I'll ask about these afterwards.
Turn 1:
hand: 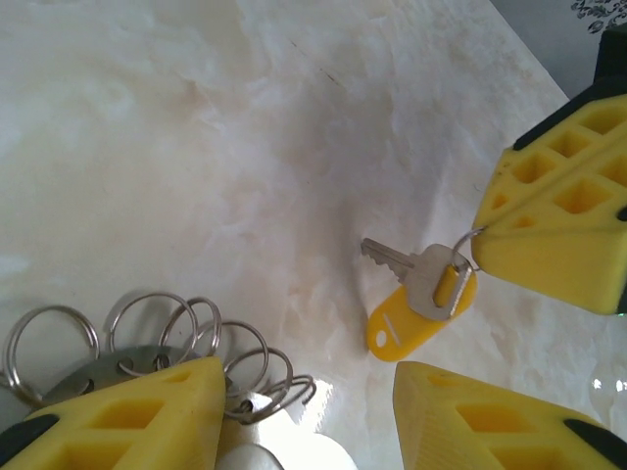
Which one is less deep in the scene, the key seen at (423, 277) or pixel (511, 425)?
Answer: Pixel (511, 425)
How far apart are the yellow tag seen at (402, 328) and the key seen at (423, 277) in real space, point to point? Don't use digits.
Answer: Twenty millimetres
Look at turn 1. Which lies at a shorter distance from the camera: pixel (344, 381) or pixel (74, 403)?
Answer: Pixel (74, 403)
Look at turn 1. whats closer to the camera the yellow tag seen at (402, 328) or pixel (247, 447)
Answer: Pixel (247, 447)
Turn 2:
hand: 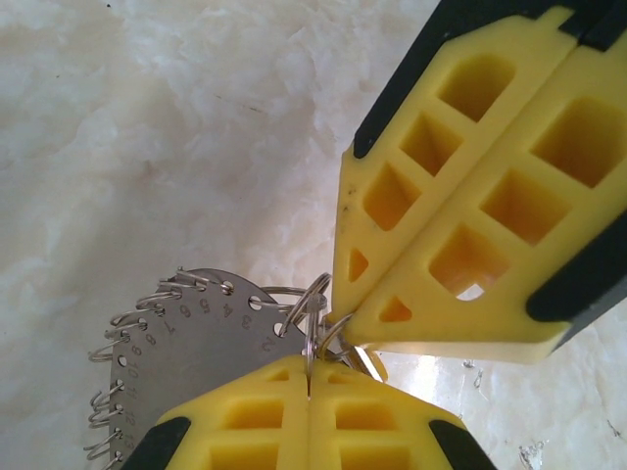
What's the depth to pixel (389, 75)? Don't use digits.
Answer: Three hundred one millimetres
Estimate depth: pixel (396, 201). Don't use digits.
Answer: Seventy-nine millimetres
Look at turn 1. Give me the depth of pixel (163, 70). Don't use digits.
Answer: One hundred forty millimetres
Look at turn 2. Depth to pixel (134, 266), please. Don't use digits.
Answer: Two hundred two millimetres
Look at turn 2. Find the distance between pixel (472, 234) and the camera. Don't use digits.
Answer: Sixty-two millimetres
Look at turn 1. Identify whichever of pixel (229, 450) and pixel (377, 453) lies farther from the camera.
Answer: Pixel (377, 453)
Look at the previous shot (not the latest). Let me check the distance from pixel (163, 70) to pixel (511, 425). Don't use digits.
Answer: One hundred forty-nine millimetres
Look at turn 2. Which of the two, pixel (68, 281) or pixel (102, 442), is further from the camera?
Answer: Pixel (68, 281)
